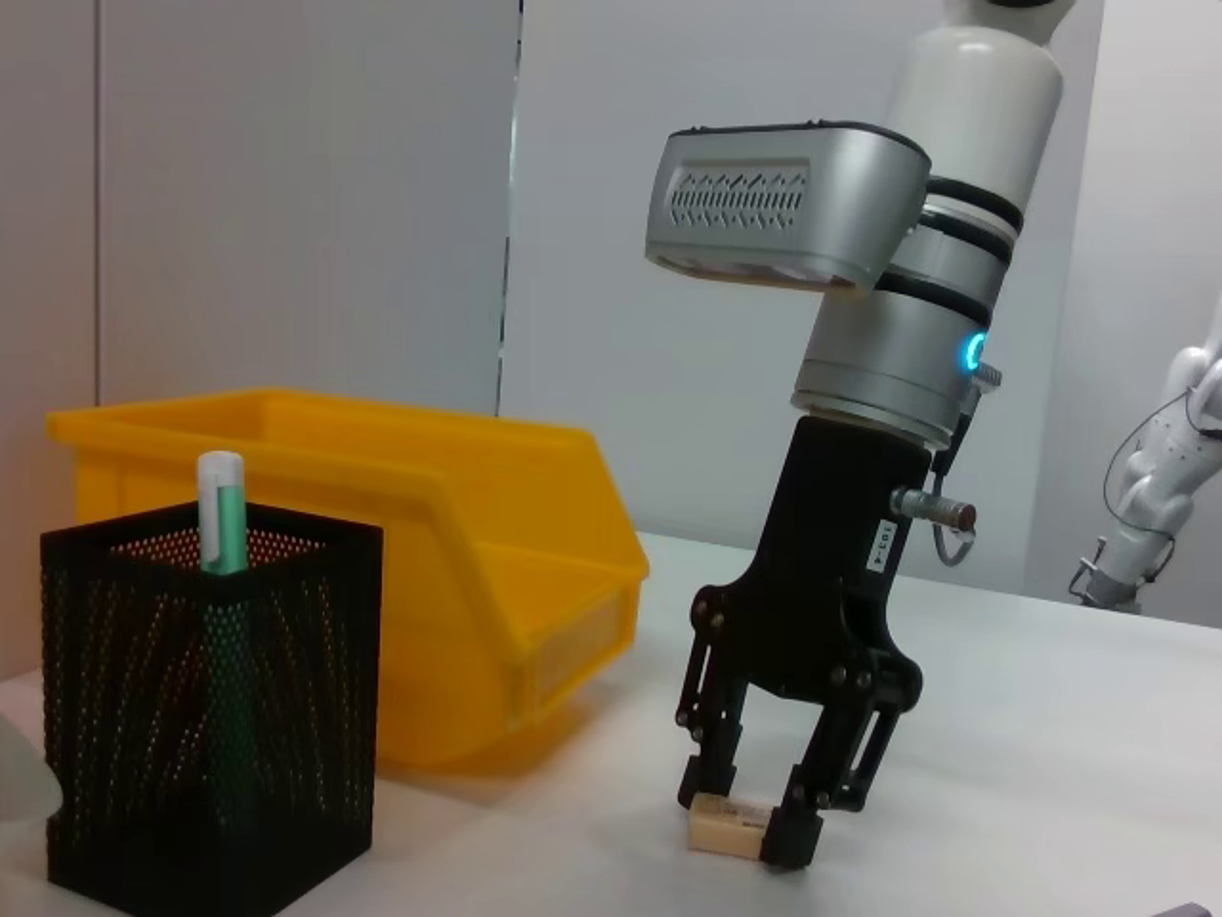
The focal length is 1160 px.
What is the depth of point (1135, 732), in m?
0.549
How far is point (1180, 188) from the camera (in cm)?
209.4
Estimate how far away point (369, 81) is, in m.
0.699
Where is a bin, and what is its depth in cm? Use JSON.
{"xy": [476, 553], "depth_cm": 41.8}
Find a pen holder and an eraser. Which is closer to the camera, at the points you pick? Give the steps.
Pen holder: pixel (209, 707), depth ≈ 32.2 cm
Eraser: pixel (732, 826), depth ≈ 40.3 cm
Comparison: 32.2 < 40.3
Closer to the camera: pen holder
